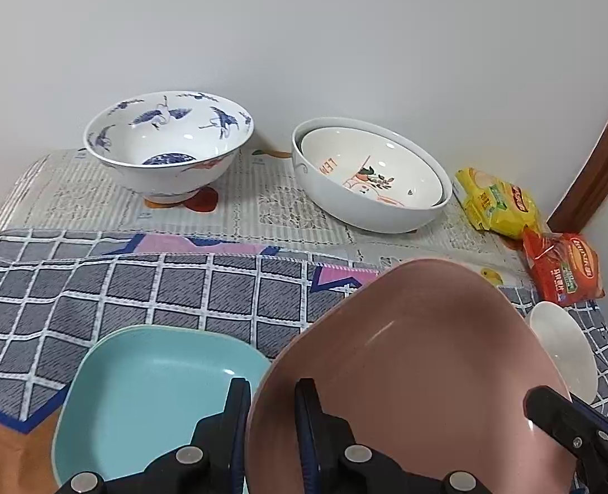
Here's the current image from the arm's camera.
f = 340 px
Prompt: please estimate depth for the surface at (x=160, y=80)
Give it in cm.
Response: 37.9cm

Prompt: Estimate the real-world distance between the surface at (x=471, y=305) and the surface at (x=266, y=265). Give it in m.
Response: 0.187m

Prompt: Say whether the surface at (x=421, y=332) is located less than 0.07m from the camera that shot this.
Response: no

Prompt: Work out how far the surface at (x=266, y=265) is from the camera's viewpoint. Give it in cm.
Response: 29.8cm

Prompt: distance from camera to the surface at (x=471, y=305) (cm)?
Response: 14.9cm

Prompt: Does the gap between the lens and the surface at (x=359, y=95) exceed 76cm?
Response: no

